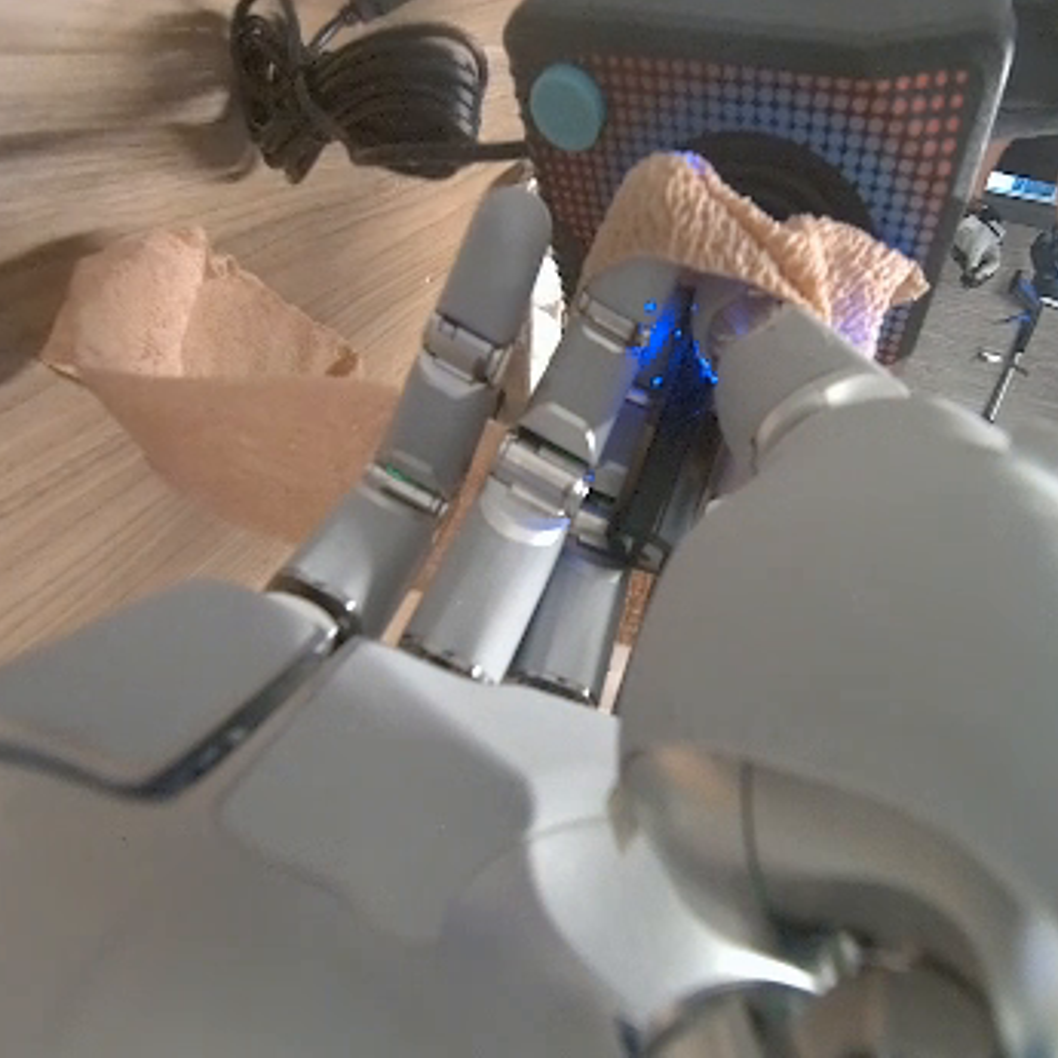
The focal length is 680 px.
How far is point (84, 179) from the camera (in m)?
0.245
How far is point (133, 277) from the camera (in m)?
0.249
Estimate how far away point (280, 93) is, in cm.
30.0
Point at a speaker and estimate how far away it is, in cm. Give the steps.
Pixel: (857, 127)
Edge pixels: (522, 119), (992, 119)
Size in the image = 992 - 522 = 470 px
Physical size ~ 8.7 cm
Depth = focal length * physical size / size in the image = 680 * 8.7 / 470 = 12.6 cm
